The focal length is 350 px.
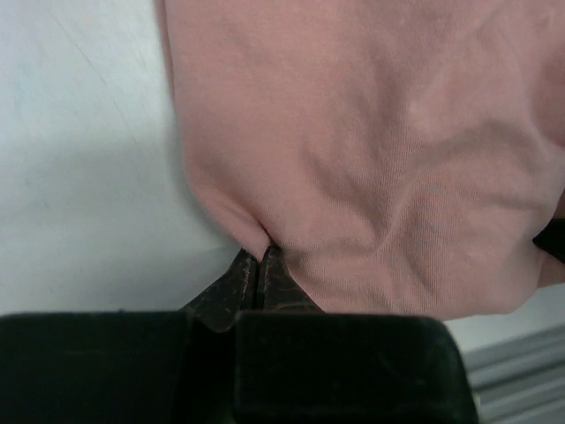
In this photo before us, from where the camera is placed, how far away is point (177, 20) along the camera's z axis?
0.375 ft

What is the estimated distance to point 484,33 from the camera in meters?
0.128

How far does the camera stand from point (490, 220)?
0.145 meters

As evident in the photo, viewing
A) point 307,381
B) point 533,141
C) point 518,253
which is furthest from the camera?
point 518,253

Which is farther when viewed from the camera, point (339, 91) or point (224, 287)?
point (339, 91)

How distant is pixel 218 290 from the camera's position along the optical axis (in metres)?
0.095

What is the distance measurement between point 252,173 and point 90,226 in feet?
0.217

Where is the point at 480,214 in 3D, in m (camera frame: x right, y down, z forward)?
(0.085, 0.000, 0.143)

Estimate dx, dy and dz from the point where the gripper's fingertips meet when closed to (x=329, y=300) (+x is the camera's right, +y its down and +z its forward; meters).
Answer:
(0.029, 0.020, 0.000)

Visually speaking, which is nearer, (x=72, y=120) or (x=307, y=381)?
(x=307, y=381)

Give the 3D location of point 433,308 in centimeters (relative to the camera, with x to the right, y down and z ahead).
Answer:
(6.9, 4.1, 15.0)

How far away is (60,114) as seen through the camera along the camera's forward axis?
0.120m

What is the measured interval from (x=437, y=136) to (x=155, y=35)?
10.8cm

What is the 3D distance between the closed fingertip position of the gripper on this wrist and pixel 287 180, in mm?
35

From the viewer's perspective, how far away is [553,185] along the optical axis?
14.9 centimetres

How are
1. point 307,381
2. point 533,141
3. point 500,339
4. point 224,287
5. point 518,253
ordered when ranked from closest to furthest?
point 307,381 → point 224,287 → point 533,141 → point 518,253 → point 500,339

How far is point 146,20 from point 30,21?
0.036m

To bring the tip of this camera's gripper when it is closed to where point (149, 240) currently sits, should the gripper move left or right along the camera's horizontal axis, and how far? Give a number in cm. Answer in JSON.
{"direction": "left", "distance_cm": 4.5}

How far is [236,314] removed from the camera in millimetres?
77

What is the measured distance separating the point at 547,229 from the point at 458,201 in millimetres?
68

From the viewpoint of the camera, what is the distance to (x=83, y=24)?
0.376 feet

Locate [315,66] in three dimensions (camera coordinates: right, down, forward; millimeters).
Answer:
(15, -55, 127)

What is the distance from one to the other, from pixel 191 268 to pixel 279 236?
0.041 metres

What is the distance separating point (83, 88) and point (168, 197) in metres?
0.048

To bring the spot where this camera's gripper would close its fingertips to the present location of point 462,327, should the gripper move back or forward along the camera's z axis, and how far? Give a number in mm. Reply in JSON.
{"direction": "forward", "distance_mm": 42}

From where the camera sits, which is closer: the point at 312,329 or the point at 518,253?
the point at 312,329

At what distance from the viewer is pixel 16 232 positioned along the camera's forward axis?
0.127 meters
